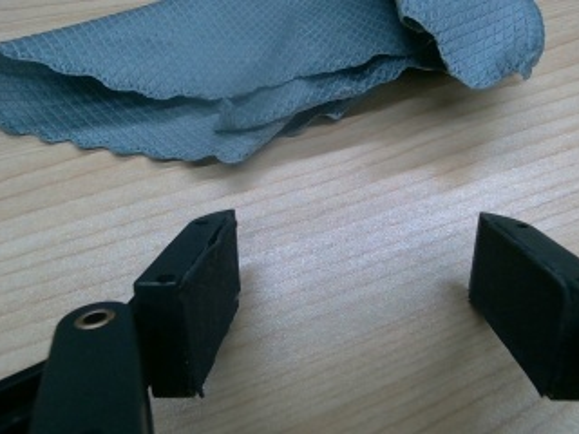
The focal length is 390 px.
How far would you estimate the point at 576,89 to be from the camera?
5.48 inches

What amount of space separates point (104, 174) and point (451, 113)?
120 millimetres

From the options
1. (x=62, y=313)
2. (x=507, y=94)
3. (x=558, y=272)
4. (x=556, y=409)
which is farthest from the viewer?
(x=507, y=94)

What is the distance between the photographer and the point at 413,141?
13.1cm

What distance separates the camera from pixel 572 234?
110 millimetres

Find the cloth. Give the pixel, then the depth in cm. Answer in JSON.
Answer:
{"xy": [234, 73], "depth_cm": 14.3}

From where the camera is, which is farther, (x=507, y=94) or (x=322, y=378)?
(x=507, y=94)

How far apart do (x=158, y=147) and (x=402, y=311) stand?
0.308 ft

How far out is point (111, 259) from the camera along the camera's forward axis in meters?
0.116

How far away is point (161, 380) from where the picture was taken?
0.070 m

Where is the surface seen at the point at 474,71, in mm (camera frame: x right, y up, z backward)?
(54, 43, -111)

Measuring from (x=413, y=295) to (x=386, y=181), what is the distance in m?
0.038

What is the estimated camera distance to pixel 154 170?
0.131 m

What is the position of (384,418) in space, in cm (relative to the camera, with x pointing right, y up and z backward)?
(2.2, -4.7, -9.0)

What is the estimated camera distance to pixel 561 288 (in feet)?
0.195

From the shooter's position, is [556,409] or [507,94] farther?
[507,94]

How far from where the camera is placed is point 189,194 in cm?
12.5

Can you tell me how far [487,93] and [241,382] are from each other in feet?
0.424
